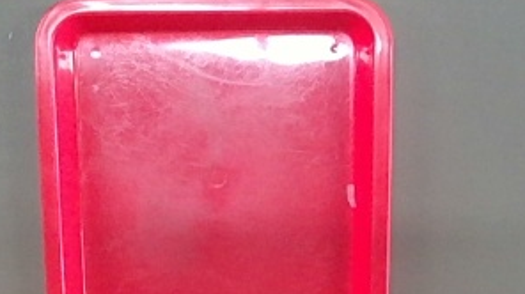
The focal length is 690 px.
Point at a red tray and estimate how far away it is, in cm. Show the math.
Location: (213, 126)
Opposite edges: (45, 208), (389, 208)
Size in pixels = 389 - 45 = 344 px
Real size: about 26.7 cm
Depth = focal length * real size / size in pixels = 690 * 26.7 / 344 = 53.6 cm
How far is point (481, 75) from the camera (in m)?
0.54
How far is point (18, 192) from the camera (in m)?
0.55
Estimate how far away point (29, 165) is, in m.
0.55
